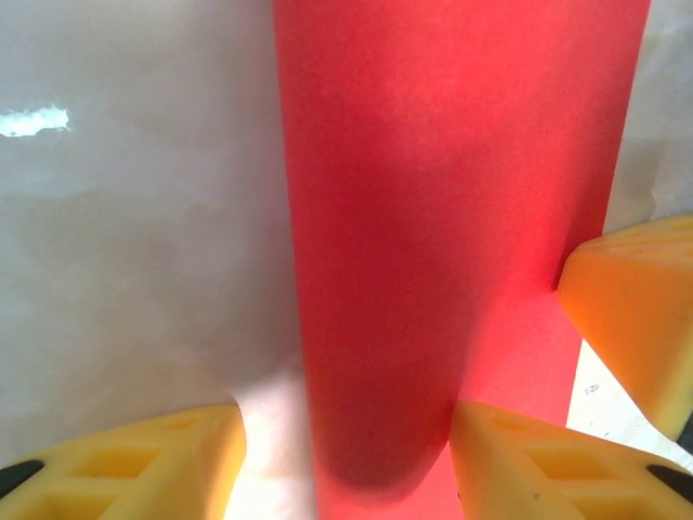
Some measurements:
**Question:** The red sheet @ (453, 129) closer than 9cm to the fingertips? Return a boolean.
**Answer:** true

